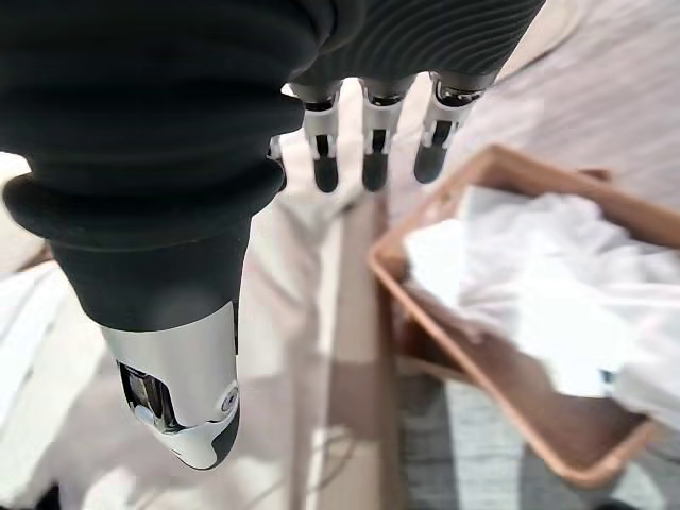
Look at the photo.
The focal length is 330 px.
Q1. How far off is pixel [466, 451] from whoever took this picture?
A1. Close to 556 mm.

Q2. Which sits further from the lens, pixel [235, 299] or pixel [343, 378]?
A2. Pixel [343, 378] is deeper.

Q3. Guess how far pixel [621, 236] is from the lens.
A3. I'd estimate 403 mm.

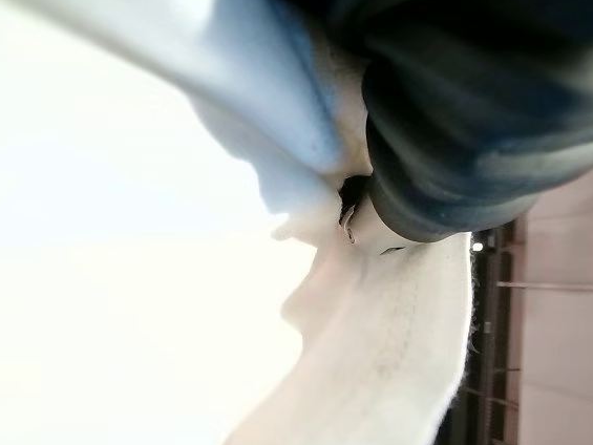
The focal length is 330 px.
Q4. How far off is pixel [367, 356] from whoever took this picture?
A4. Close to 86 mm.

Q5. Guess how far pixel [34, 391] is from the lens.
A5. I'd estimate 73 mm.

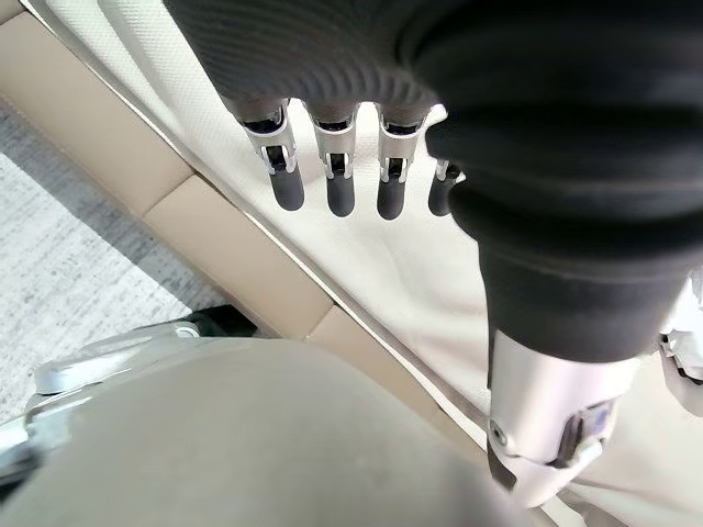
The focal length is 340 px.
Q6. How far off is pixel [23, 101] from whoever took this picture?
A6. Close to 348 mm.

Q7. Guess how far pixel [69, 282] is from the lens.
A7. I'd estimate 513 mm.

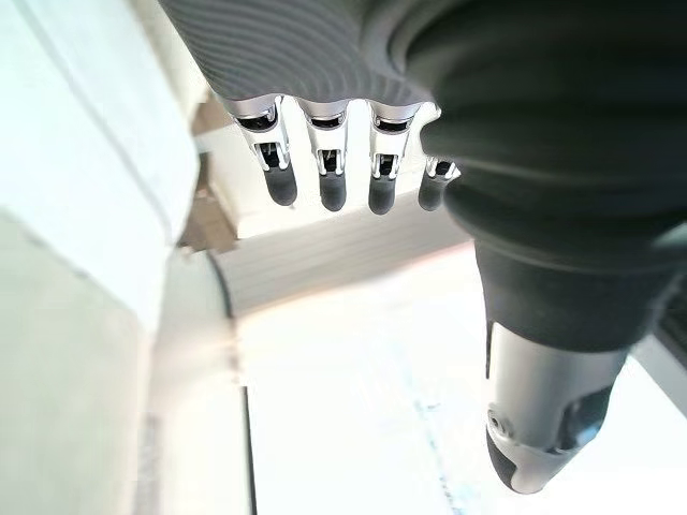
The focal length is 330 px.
Q8. How far off is pixel [615, 276] from whoever took this picture?
A8. Close to 50 mm.

Q9. Guess how far pixel [86, 402] is from the lens.
A9. I'd estimate 517 mm.

